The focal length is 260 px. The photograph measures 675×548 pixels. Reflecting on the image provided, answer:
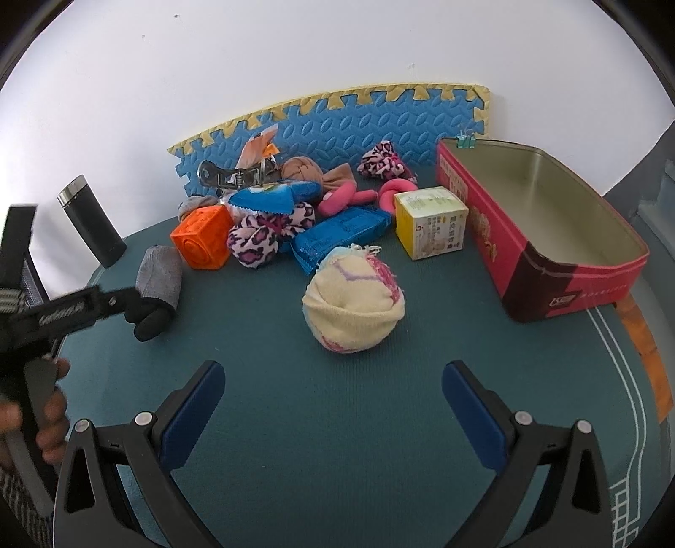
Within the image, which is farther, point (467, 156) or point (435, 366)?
point (467, 156)

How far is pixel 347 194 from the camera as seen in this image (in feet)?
0.801

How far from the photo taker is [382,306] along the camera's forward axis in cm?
15.4

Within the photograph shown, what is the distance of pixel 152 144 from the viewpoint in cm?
36.6

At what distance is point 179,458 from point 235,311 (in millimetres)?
168

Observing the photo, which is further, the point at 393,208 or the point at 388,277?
the point at 393,208

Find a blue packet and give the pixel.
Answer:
(338,240)

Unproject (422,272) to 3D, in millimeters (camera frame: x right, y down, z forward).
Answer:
(75, -11, 206)

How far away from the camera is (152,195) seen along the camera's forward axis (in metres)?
0.443

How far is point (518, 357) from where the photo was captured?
0.139m

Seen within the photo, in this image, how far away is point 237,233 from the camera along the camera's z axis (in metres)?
0.223

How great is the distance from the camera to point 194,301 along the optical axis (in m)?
0.239

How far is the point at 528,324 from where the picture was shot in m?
0.153

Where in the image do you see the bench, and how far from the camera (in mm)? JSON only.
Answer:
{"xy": [338, 401], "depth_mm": 150}

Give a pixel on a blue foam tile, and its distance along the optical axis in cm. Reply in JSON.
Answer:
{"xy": [350, 122], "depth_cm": 35.4}

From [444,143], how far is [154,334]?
38.4cm

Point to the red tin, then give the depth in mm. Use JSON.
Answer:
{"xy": [544, 228], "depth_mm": 214}

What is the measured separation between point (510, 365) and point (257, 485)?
178 mm

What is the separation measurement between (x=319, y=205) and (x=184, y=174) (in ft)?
1.135

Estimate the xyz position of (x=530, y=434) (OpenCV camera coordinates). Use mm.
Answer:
(58, 44, 50)

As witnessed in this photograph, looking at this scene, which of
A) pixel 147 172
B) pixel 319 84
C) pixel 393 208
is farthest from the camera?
pixel 147 172
